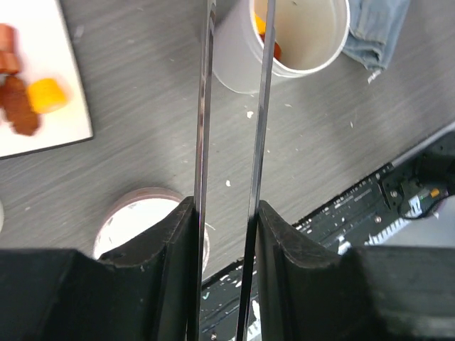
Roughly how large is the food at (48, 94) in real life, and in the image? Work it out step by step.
Actual size ≈ 3.4 cm
Edge pixels: (30, 101), (62, 90)
Size in the image = √((62 - 30)² + (101 - 90)²) = 34 px
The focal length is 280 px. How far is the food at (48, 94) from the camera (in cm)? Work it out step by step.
Depth = focal length × actual size / size in the image = 280 × 3.4 / 34 = 28.0 cm
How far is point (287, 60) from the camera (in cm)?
37.3
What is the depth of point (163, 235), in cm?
9.3
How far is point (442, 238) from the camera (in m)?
0.567
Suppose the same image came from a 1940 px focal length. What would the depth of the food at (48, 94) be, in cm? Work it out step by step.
Depth = focal length × actual size / size in the image = 1940 × 3.4 / 34 = 194.0 cm
